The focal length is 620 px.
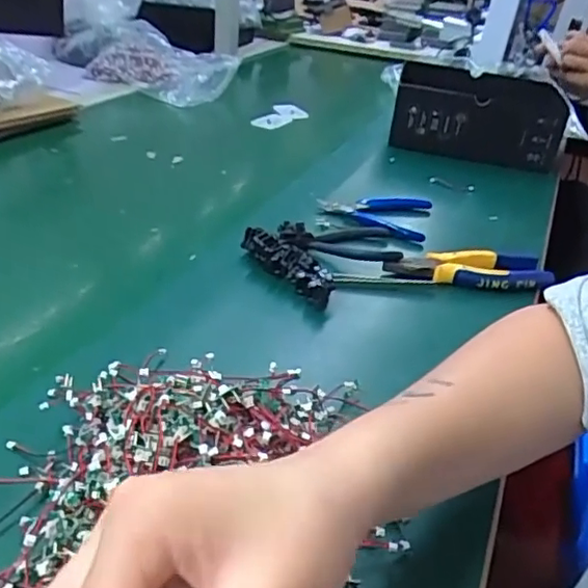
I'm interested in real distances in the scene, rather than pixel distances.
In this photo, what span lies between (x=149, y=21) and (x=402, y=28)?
676mm

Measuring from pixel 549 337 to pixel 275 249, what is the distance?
272 mm

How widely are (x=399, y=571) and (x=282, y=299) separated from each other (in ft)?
0.87

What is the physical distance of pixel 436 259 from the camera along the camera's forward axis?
1.918 feet

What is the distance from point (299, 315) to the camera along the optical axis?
518 mm

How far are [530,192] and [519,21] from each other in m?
0.66

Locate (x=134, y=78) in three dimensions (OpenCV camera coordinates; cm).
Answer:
(-27.9, -37.7, 108.0)

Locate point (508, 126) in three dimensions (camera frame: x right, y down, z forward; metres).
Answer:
(0.304, -0.238, 0.875)

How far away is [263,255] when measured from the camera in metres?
0.56

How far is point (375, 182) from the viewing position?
80.6cm

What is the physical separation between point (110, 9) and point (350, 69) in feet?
1.93

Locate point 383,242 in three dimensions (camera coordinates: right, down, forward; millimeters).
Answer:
(93, -53, 639)

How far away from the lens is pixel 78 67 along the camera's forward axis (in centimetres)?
111.3

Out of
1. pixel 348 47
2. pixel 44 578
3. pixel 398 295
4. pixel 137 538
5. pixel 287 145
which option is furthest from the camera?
pixel 348 47

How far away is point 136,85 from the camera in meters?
1.06

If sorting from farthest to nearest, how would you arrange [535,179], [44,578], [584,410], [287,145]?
1. [287,145]
2. [535,179]
3. [584,410]
4. [44,578]

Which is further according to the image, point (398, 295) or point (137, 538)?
point (398, 295)

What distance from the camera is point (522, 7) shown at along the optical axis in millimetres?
1293

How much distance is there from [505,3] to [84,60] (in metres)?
0.81

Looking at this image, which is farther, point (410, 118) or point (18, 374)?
point (410, 118)

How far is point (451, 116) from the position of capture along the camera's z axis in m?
0.86

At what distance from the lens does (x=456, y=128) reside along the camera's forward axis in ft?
2.88

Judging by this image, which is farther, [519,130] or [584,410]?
[519,130]
